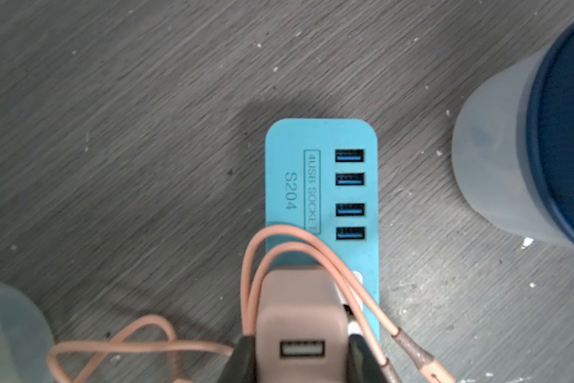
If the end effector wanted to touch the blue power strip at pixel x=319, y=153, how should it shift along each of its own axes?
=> 0.9 centimeters to the right, 4.3 centimeters up and 5.1 centimeters forward
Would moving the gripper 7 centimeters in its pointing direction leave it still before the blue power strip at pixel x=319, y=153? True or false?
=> false
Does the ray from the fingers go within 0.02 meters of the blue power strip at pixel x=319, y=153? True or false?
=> false
